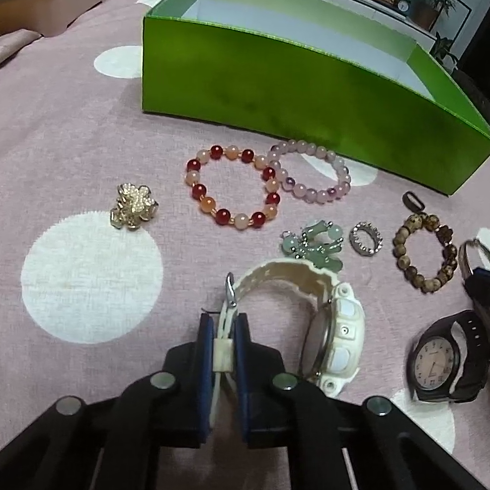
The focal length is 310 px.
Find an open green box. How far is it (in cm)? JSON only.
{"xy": [296, 93], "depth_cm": 17.2}
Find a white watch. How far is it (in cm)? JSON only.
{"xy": [335, 327], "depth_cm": 10.0}
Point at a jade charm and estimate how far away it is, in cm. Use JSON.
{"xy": [315, 245], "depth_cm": 15.9}
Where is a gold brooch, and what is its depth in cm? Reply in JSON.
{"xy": [132, 206], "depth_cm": 14.6}
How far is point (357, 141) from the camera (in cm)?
19.7
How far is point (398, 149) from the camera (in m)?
0.194
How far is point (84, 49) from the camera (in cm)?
23.9
